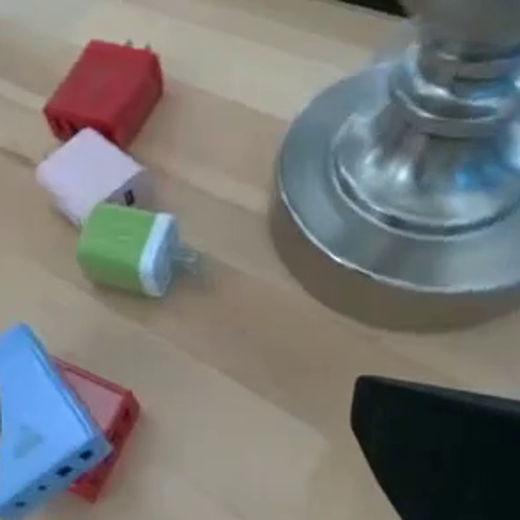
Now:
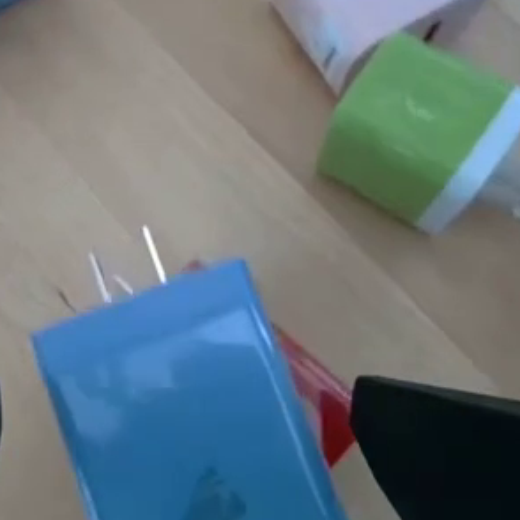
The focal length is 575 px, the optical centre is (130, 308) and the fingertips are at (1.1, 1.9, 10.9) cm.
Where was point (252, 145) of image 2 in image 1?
[54, 279]
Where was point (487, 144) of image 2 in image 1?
[151, 242]
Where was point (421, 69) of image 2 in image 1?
[115, 216]
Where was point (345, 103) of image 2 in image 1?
[82, 242]
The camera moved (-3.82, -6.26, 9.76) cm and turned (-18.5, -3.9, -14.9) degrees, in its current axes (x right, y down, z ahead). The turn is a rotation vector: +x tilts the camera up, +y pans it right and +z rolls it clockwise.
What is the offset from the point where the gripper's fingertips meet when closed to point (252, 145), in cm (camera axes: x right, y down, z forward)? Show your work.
In image 1: (54, 279)
Lens distortion: small
Corrected for the turn = (54, 279) rotated by (18.5, 3.9, 14.9) degrees = (125, 70)
Parallax in x = 125 - 252 = -127 px
Pixels from centre = 125 - 130 = -5 px
Depth = (focal length * move right - pixels from centre * move ahead) / parallax = (575 * (-3.82) - (-5) * 9.76) / (-127) = (-2196.5 - (-48.8)) / (-127) = -2147.7 / (-127) = 16.9 cm
Right of the camera = (x - centre x) * depth / focal length = (252 - 130) * 16.9 / 575 = 3.6 cm
Down from the camera = (y - centre y) * depth / focal length = (145 - 308) * 16.9 / 575 = -4.8 cm
From the fingertips = (right, down, depth) - fingertips = (3.6, -4.8, 16.9) - (1.1, 1.9, 10.9) = (2.5, -6.7, 6.0) cm
Would the fingertips close on that exact spot? no
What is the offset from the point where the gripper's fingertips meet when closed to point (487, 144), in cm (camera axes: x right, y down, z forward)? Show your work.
In image 1: (151, 242)
Lens distortion: small
Corrected for the turn = (151, 242) rotated by (18.5, 3.9, 14.9) degrees = (238, 55)
Parallax in x = 238 - 487 = -249 px
Pixels from centre = 238 - 130 = 108 px
Depth = (focal length * move right - pixels from centre * move ahead) / parallax = (575 * (-3.82) - 108 * 9.76) / (-249) = (-2196.5 - 1054.08) / (-249) = -3250.58 / (-249) = 13.1 cm
Right of the camera = (x - centre x) * depth / focal length = (487 - 130) * 13.1 / 575 = 8.1 cm
Down from the camera = (y - centre y) * depth / focal length = (144 - 308) * 13.1 / 575 = -3.7 cm
From the fingertips = (right, down, depth) - fingertips = (8.1, -3.7, 13.1) - (1.1, 1.9, 10.9) = (7.0, -5.6, 2.2) cm
Would the fingertips close on that exact spot? no
